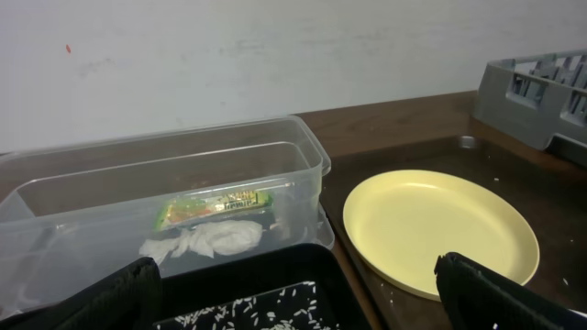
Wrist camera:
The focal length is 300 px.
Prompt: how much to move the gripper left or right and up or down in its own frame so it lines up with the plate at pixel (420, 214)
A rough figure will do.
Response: 14 cm to the right, 13 cm down.

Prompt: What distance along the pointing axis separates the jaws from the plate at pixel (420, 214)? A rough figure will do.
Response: ~21 cm.

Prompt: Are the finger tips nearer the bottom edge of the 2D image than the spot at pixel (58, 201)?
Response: Yes.

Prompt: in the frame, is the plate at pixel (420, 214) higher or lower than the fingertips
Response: Higher.

